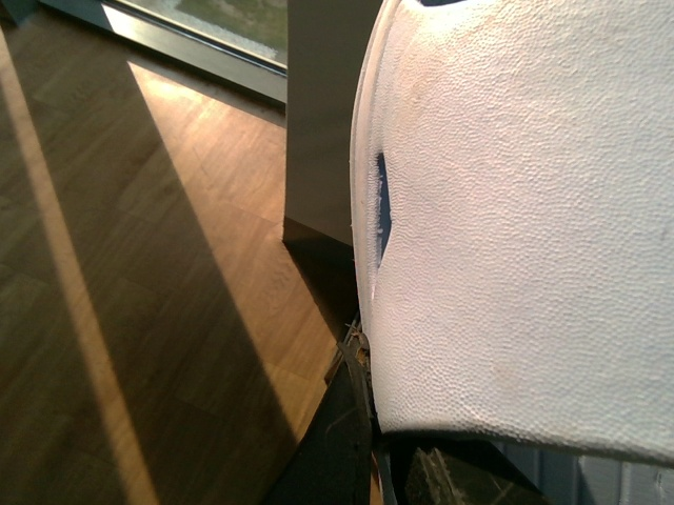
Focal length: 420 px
Compare pixel <436, 323> with pixel <27, 100>: which one is closer to the camera?
Answer:
Pixel <436, 323>.
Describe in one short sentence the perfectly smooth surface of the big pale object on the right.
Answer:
Its surface isn't smooth; it has a bumpy, pebbled texture.
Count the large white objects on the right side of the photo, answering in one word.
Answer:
One
From this vantage point, how far off is the spot @ <526, 233>? In centimeters, please.
Answer:
Close to 5.9 cm.
does the camera sit more than 100 cm from pixel <154, 218>
(Y/N)
Answer:
N
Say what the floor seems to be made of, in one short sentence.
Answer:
The floor seems to be made of wood or wood-look planks.
